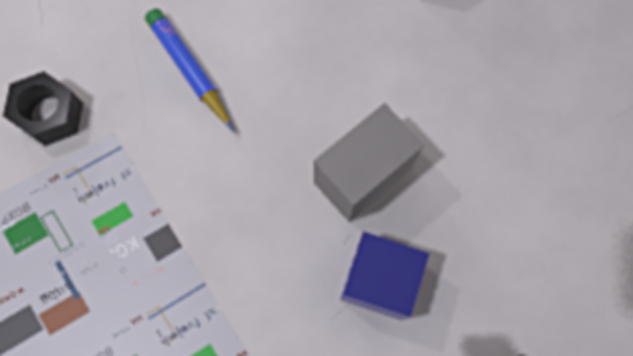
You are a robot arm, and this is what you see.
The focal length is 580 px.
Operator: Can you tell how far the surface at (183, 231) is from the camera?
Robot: 31.7 cm.
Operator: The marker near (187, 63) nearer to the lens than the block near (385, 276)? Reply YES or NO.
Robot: NO.
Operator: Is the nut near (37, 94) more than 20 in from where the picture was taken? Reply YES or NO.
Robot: NO.
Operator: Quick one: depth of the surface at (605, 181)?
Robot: 32.6 cm.
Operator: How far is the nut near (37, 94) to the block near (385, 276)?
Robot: 21.3 cm.
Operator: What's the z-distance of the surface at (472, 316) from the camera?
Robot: 30.3 cm.
